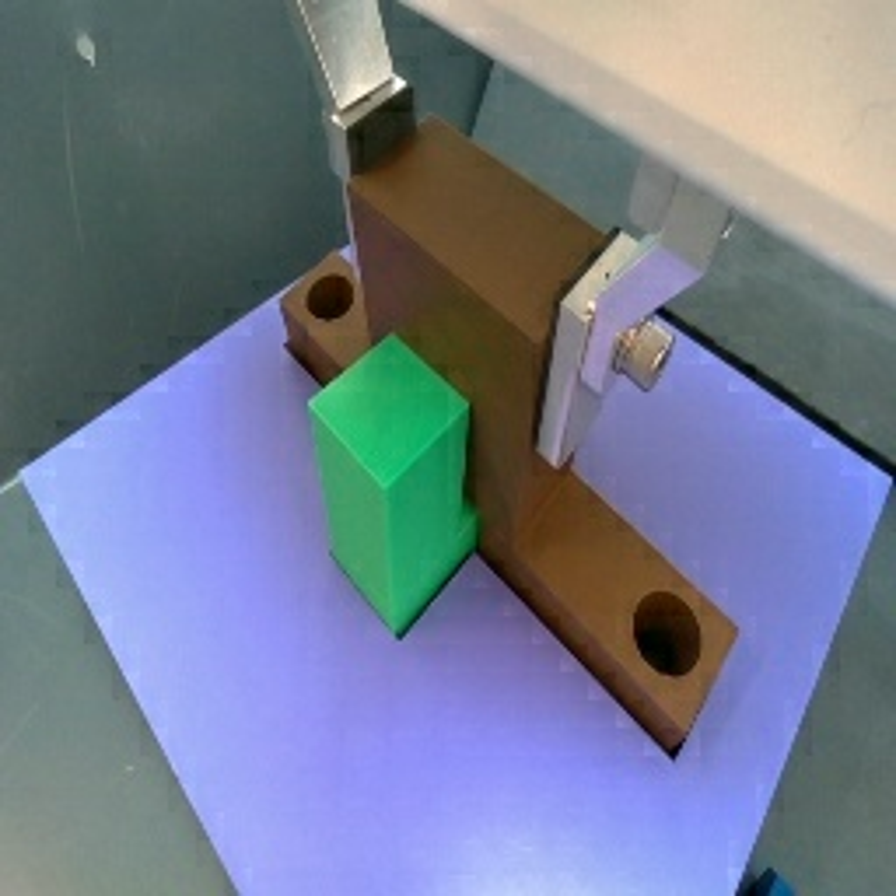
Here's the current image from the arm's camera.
Operator: What gripper opening do I need for the block at <390, 435> (mm)? Number only.
Robot: 39
